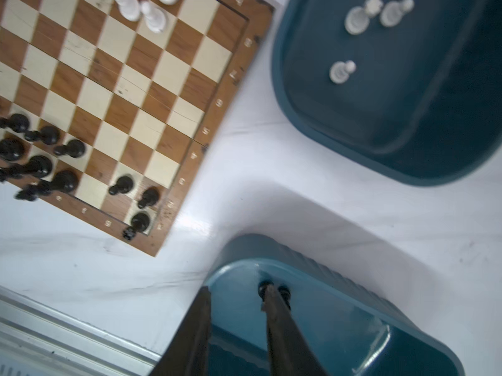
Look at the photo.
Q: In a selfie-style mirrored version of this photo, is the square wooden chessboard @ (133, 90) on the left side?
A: no
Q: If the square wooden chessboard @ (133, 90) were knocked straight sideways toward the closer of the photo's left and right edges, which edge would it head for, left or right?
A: left
